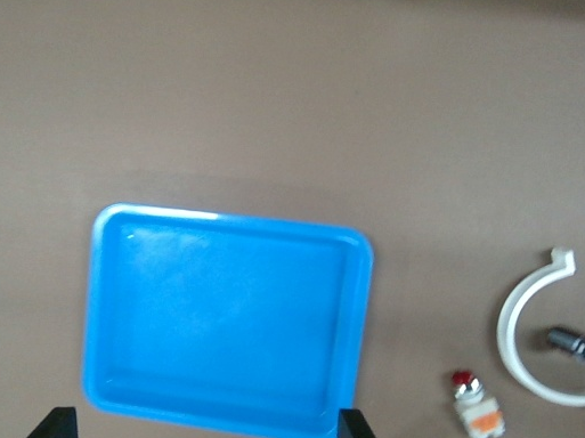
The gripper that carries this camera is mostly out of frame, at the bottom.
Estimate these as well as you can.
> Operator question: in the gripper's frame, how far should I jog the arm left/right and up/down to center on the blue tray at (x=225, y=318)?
left 3 mm and down 39 mm
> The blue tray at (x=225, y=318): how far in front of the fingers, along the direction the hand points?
394 mm
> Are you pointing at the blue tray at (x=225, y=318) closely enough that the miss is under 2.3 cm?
no
